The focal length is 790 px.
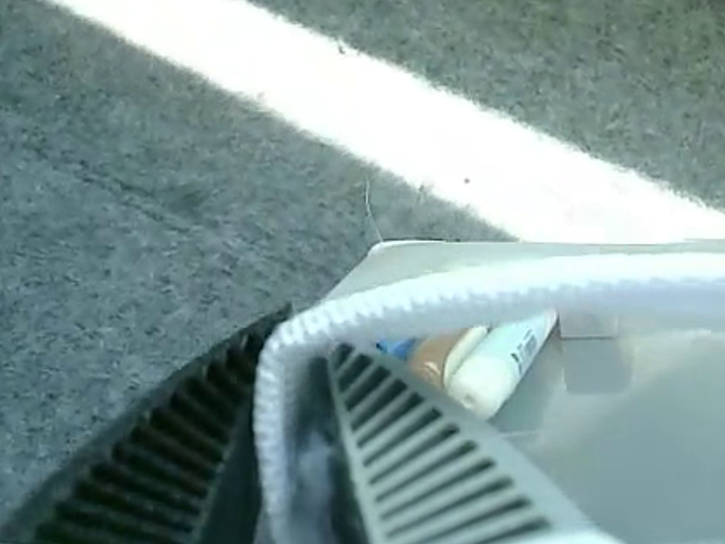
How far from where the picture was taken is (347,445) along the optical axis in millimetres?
104

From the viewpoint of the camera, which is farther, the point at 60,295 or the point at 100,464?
the point at 60,295

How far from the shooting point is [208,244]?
29.6cm

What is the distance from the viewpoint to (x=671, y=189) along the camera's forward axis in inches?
12.76

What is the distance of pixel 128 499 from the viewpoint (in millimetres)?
92

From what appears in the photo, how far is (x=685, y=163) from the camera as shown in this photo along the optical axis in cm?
32.7

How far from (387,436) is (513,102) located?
9.68 inches

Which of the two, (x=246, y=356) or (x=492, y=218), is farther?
(x=492, y=218)

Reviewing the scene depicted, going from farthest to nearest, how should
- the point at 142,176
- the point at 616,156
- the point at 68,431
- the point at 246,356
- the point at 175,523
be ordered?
1. the point at 616,156
2. the point at 142,176
3. the point at 68,431
4. the point at 246,356
5. the point at 175,523

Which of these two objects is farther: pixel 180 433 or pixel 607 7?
pixel 607 7

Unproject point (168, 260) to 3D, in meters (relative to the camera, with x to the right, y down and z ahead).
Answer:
(-0.073, -0.004, 0.293)

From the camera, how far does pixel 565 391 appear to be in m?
0.284

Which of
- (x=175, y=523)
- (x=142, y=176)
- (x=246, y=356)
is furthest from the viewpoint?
(x=142, y=176)

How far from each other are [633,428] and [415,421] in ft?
0.653

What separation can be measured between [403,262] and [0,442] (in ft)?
0.512

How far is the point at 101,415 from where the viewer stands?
10.96 inches

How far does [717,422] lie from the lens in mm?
287

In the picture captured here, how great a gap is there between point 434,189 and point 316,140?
0.051m

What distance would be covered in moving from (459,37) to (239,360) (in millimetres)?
242

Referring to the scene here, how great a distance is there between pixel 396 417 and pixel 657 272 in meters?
0.039

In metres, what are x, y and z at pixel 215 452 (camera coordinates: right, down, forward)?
(-0.019, 0.023, 0.103)

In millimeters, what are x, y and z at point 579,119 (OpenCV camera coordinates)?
(89, -63, 326)

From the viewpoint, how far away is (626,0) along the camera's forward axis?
1.122 feet
